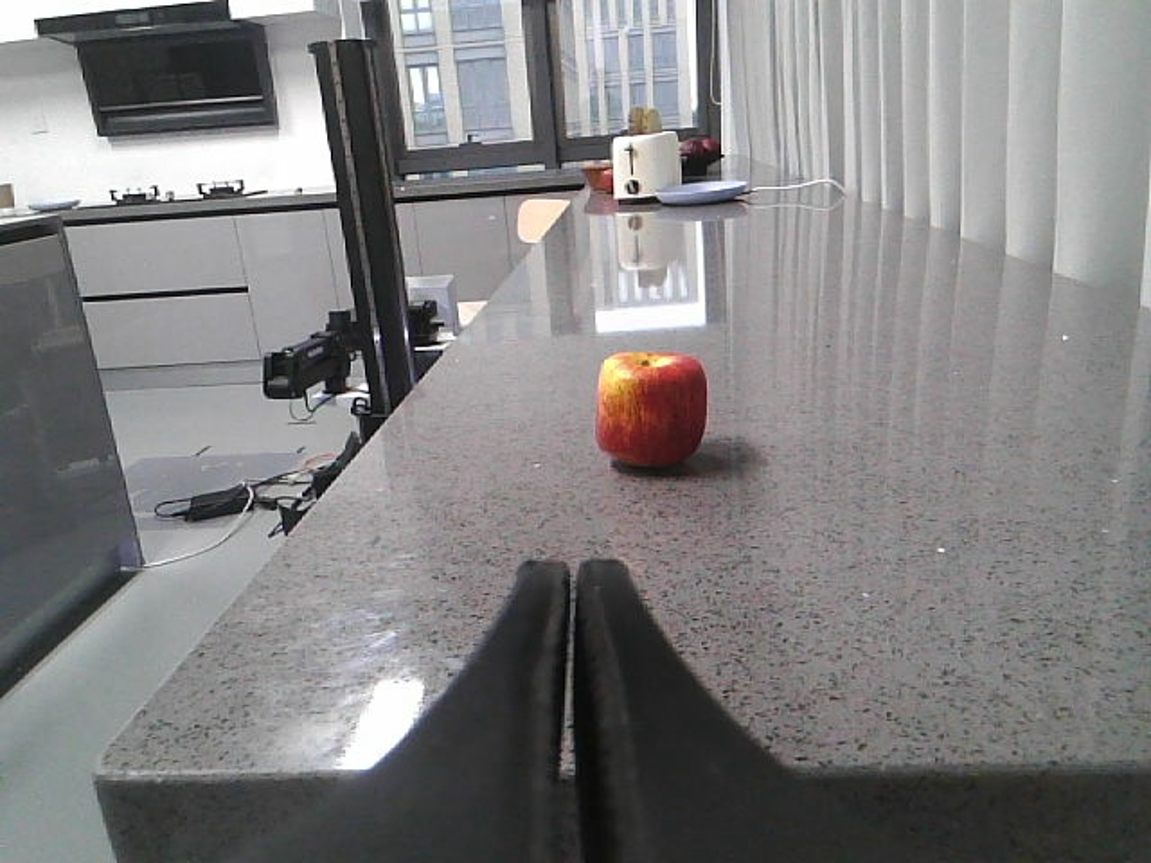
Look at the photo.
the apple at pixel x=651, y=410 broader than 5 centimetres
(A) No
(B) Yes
(B) Yes
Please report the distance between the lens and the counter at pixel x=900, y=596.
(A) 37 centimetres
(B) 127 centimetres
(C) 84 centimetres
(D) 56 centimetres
(A) 37 centimetres
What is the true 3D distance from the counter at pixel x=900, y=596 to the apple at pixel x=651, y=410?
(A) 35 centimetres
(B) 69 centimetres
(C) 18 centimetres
(C) 18 centimetres
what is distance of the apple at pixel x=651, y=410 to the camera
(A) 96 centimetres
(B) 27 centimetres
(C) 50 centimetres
(C) 50 centimetres
